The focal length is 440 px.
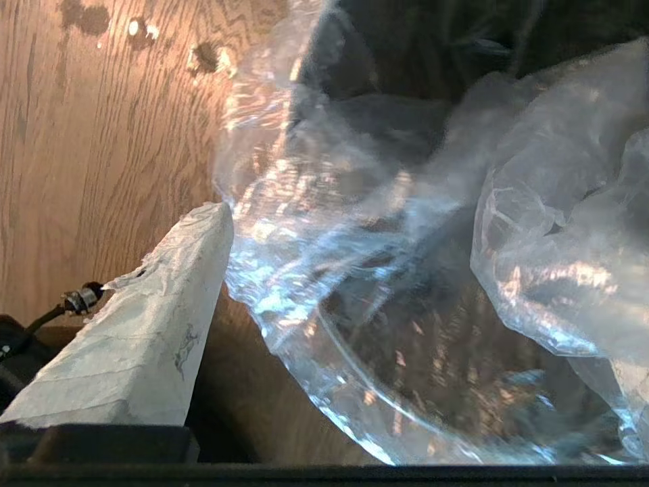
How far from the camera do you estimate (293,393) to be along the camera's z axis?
564 millimetres

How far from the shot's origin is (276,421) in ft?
1.906

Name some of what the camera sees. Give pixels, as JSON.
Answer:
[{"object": "crinkled trash bag", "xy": [538, 224]}]

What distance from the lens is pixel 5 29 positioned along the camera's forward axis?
26.18 inches

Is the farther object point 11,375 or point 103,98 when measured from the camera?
point 103,98

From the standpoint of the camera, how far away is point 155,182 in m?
0.603

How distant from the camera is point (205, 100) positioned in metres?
0.547

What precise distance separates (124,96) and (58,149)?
0.495 feet

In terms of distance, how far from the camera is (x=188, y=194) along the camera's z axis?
581 millimetres

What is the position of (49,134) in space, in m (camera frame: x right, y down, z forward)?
(-0.397, -0.158, 0.669)

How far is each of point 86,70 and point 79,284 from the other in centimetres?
31.3

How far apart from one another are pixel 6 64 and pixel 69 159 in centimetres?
17.1

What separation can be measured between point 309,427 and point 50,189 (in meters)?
0.518

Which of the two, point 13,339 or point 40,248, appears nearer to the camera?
point 13,339

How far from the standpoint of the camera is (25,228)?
28.65 inches

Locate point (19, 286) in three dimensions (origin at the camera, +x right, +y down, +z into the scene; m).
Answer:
(-0.498, 0.071, 0.759)

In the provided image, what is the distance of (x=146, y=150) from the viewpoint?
59.9 centimetres

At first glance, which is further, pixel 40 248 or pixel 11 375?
pixel 40 248
